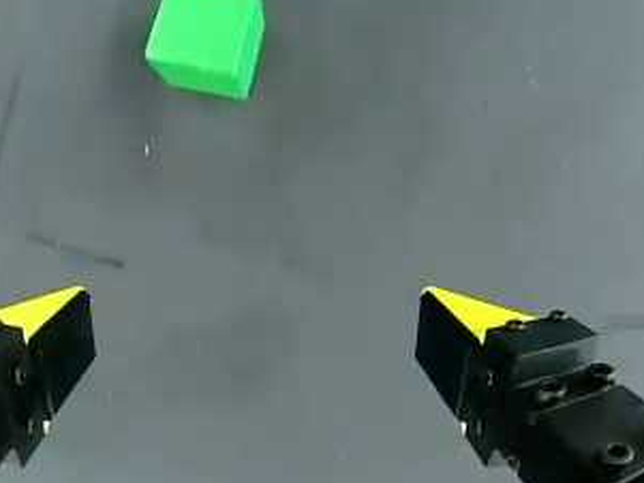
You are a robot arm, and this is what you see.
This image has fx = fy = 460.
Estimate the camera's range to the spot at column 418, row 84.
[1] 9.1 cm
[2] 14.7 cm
[2]
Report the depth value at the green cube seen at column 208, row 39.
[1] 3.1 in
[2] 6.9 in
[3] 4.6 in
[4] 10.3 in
[3]
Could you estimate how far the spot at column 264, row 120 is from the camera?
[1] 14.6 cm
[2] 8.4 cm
[1]
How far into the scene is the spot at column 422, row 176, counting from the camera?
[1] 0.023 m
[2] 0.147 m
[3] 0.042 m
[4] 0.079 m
[2]
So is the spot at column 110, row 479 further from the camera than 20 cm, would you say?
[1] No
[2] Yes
[1]
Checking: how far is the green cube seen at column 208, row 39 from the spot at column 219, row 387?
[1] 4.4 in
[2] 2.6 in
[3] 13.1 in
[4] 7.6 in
[1]
